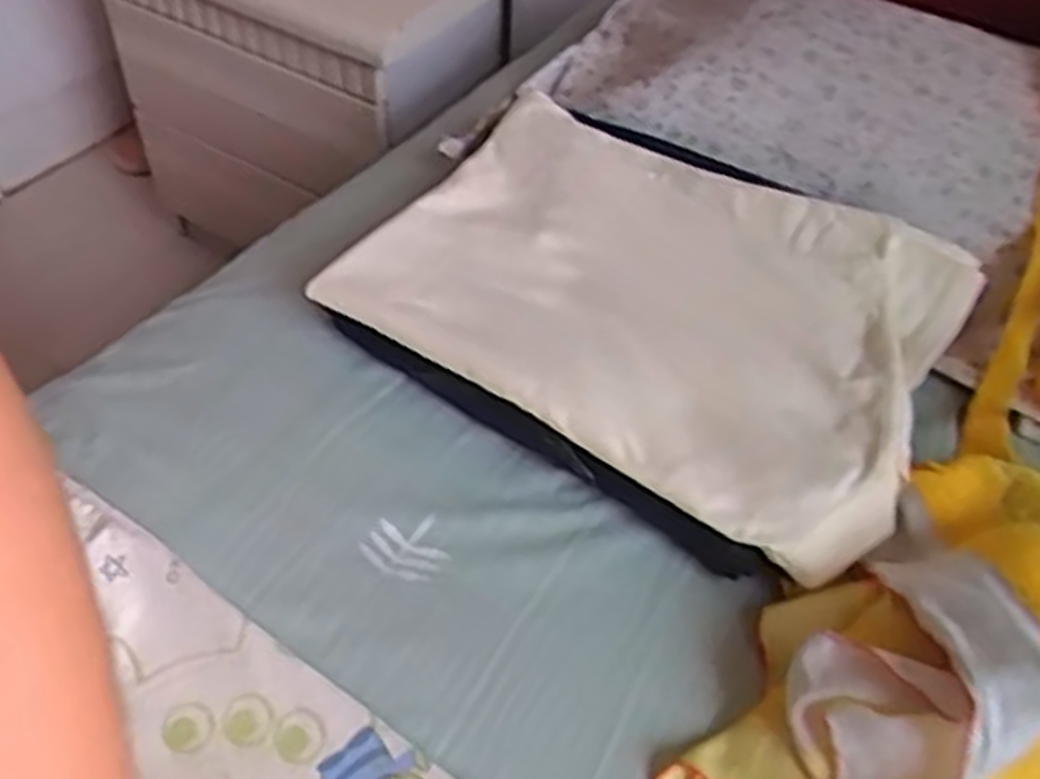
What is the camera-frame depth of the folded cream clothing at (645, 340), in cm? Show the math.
Edge pixels: (306, 287), (896, 501)
Actual size across the line of sight ~ 37.8 cm
Size in the image = sqrt((896 - 306)**2 + (501 - 287)**2) = 628 px
Focal length ~ 1010 px
Distance = focal length * actual size / size in the image = 1010 * 37.8 / 628 = 60.8 cm
